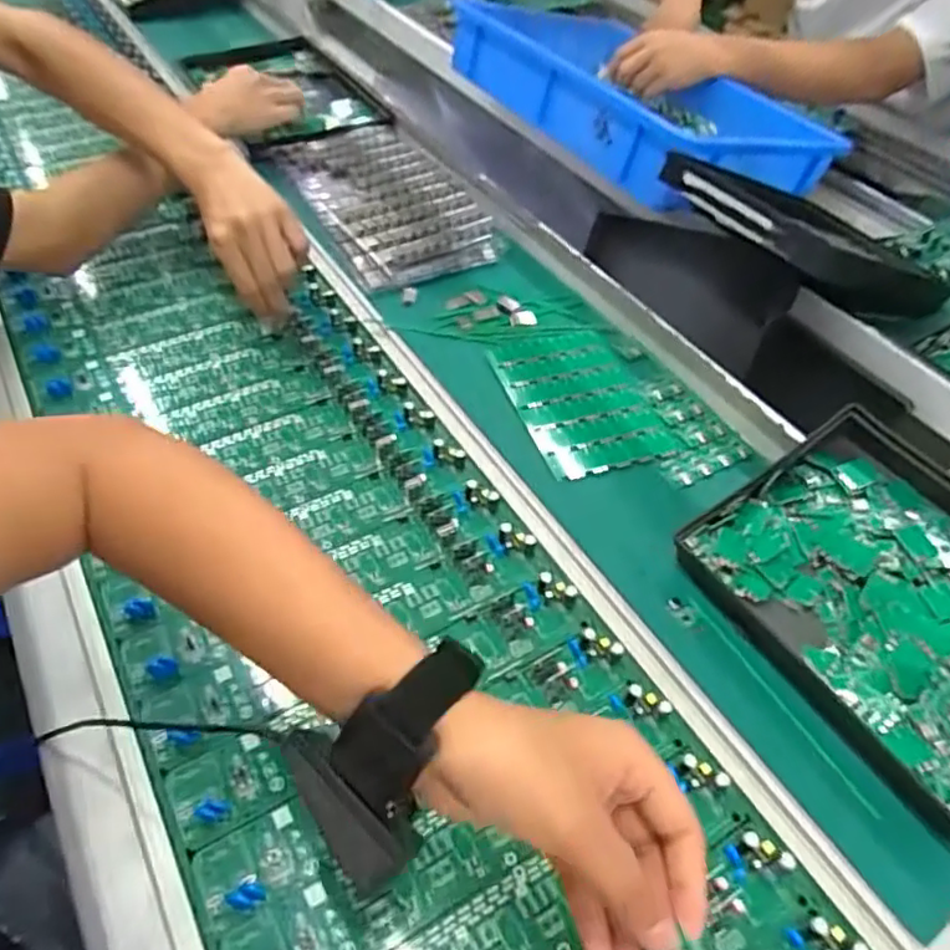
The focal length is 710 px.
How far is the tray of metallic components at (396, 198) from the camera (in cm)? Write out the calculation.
Edge pixels: (270, 149), (496, 258)
Actual size ≈ 28.4 cm
Size in the image = √((496 - 270)² + (258 - 149)²) = 251 px
Distance = focal length · actual size / size in the image = 710 · 28.4 / 251 = 80.3 cm
